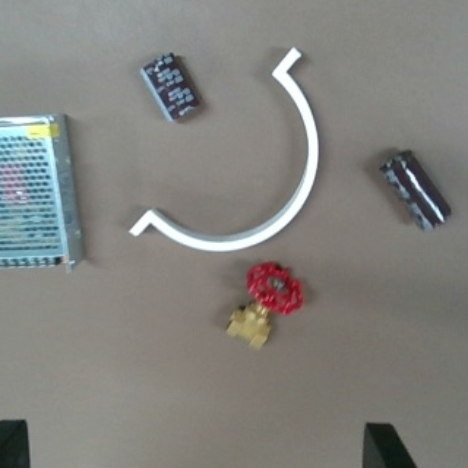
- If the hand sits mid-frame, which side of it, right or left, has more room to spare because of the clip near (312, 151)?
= left
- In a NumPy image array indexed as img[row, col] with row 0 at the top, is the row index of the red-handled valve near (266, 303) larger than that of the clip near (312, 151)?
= yes
